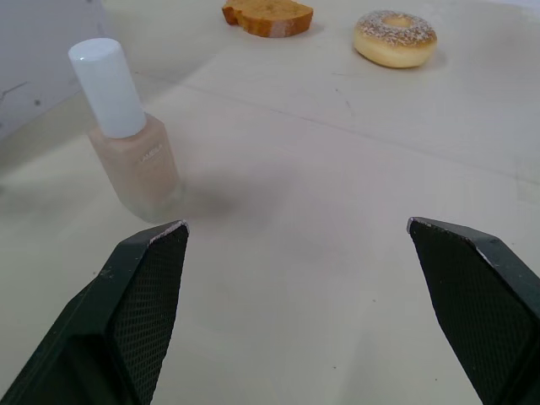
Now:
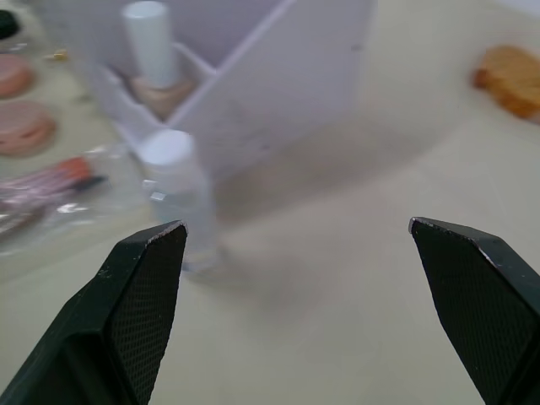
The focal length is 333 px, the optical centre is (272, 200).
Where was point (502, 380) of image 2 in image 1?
on the gripper
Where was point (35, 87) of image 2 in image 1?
out of view
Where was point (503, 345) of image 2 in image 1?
on the gripper
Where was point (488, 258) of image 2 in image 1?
on the gripper
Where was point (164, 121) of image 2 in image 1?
out of view
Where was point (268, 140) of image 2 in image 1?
[36, 95]
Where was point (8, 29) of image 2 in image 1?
out of view
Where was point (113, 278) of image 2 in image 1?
on the gripper
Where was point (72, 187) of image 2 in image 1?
out of view
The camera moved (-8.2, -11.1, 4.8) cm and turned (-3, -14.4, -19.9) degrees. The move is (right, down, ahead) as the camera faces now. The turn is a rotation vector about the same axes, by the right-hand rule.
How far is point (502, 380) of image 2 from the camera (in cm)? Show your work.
In image 1: it moves with the camera, so can't triangulate
Estimated depth: about 6.4 cm
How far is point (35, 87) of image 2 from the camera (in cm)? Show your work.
In image 1: out of view, so can't triangulate
Estimated depth: about 33.1 cm
